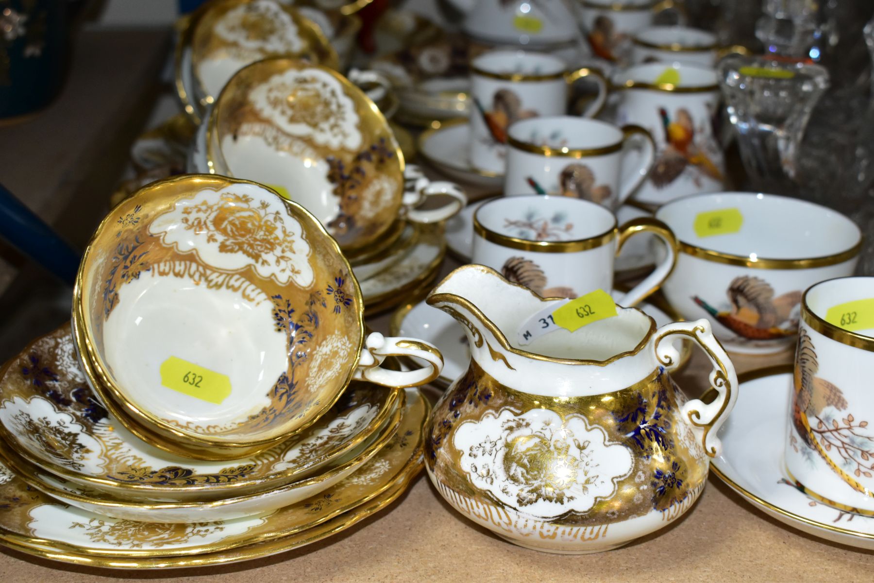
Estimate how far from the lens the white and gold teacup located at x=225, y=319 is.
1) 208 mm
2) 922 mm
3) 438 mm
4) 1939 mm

3

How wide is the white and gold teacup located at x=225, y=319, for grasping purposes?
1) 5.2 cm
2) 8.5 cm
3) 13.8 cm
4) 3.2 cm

2

